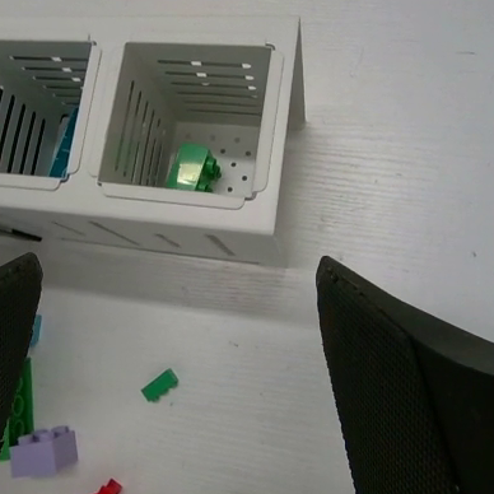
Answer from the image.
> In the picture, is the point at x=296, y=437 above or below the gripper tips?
Below.
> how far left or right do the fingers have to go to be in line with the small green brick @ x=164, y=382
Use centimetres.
1.6cm to the left.
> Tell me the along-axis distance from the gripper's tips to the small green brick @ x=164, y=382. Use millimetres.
41mm.
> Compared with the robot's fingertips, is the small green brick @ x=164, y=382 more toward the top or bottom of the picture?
Bottom.
